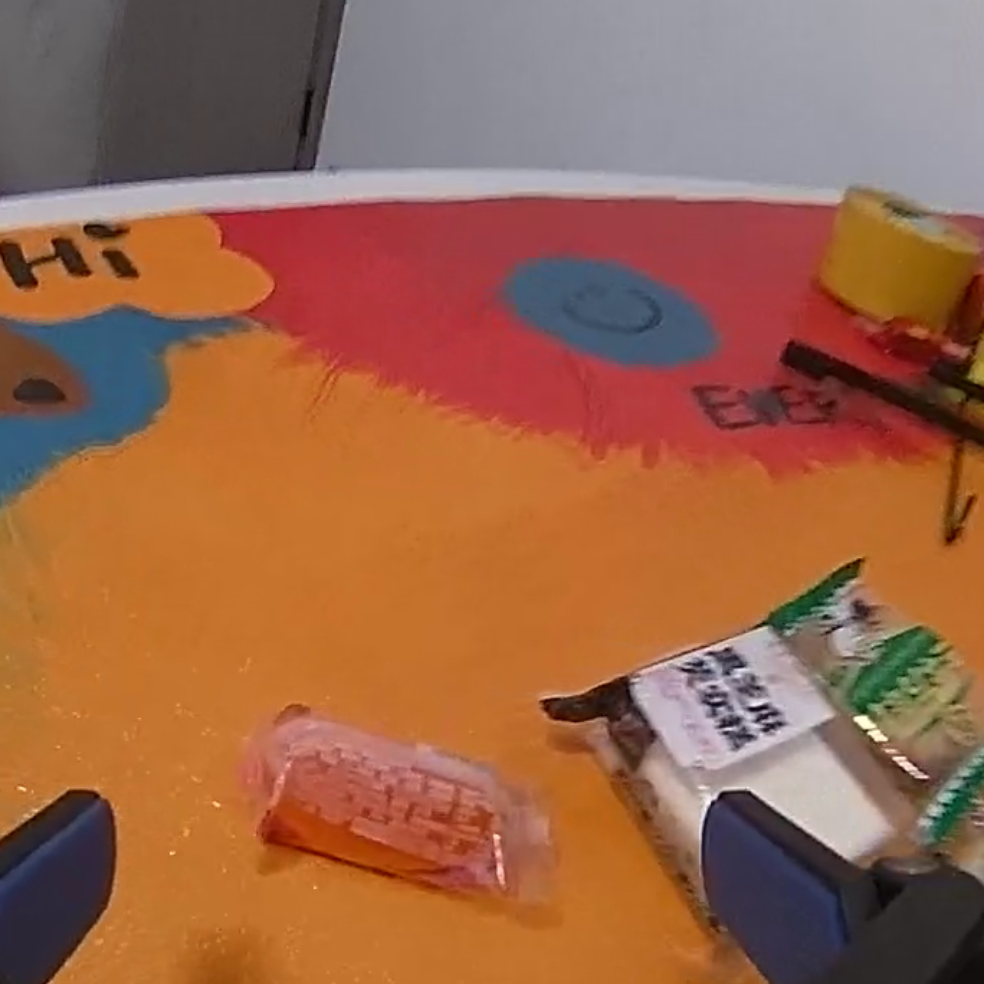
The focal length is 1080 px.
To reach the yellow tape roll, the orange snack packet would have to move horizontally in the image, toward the right.
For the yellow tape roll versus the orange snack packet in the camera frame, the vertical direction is up.
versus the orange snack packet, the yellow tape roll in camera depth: farther
